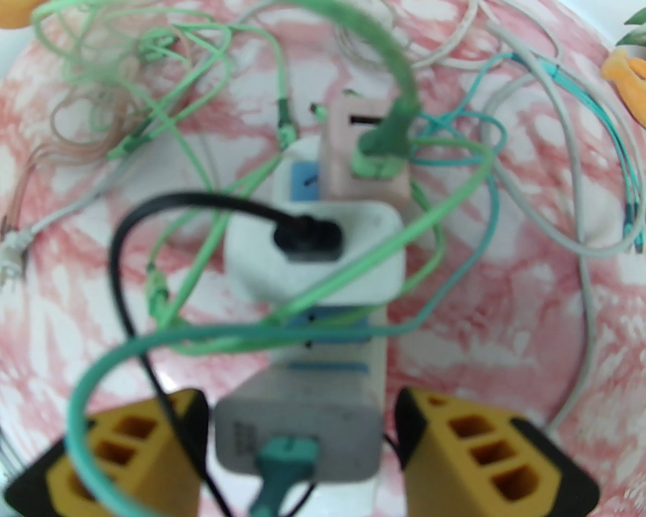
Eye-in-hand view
Query: Would the grey adapter at <297, 429> need a longer hook than the white power strip at <377, 348> to pull it in to the camera?
A: yes
B: no
Result: B: no
Query: Drawing a vertical divider line midway between the white power strip at <377, 348> and the white adapter at <259, 269>, which side of it is the white adapter at <259, 269> on, right or left?
A: left
B: right
Result: A: left
Query: If the arm slides the white adapter at <259, 269> to the left in the image, does that move it toward or away from the white power strip at <377, 348>?
A: toward
B: away from
Result: B: away from
